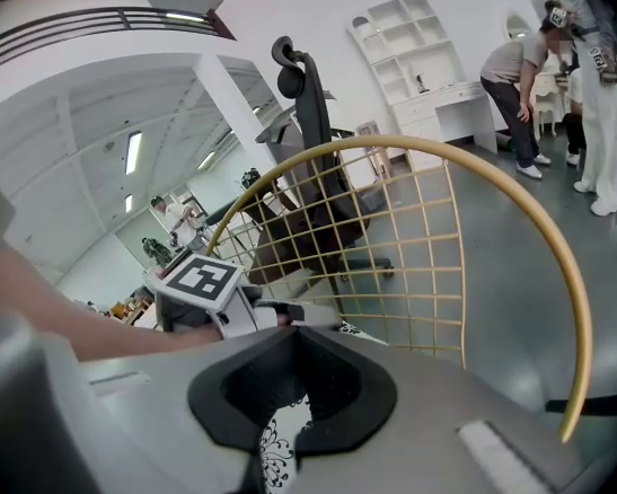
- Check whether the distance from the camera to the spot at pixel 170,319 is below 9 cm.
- No.
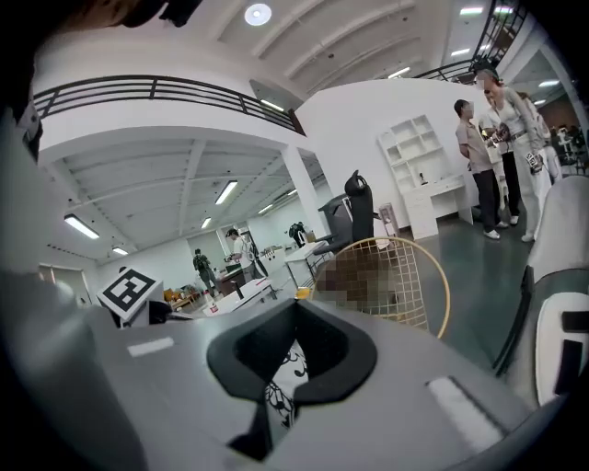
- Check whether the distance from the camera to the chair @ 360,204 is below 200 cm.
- Yes.
